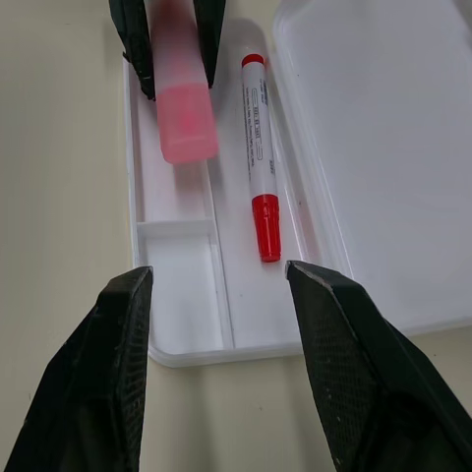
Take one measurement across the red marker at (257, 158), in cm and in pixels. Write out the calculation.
Actual size ≈ 1.3 cm
Edges: (248, 159), (272, 157)
Size in the image = √((272 - 248)² + (159 - 157)²) = 24 px
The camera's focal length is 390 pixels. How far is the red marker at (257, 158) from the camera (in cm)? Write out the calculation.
Distance from the camera = focal length · actual size / size in the image = 390 · 1.3 / 24 = 21.1 cm
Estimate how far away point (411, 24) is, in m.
0.176
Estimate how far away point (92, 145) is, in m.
0.214
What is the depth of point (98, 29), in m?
0.246
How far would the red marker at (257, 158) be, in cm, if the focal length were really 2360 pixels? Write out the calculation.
Distance from the camera = focal length · actual size / size in the image = 2360 · 1.3 / 24 = 127.8 cm
